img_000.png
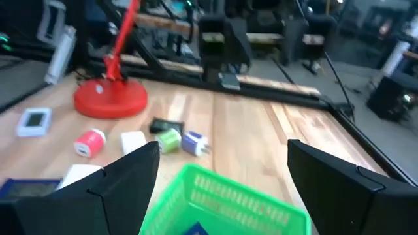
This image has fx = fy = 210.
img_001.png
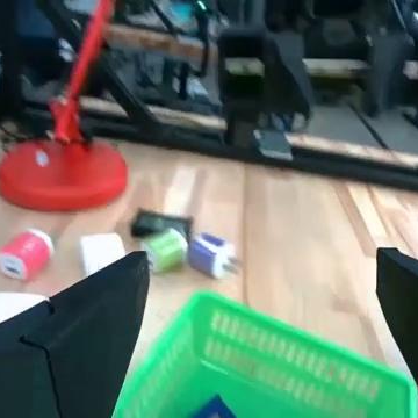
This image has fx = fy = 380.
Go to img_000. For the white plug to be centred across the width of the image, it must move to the right.
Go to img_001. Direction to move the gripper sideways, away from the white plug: right.
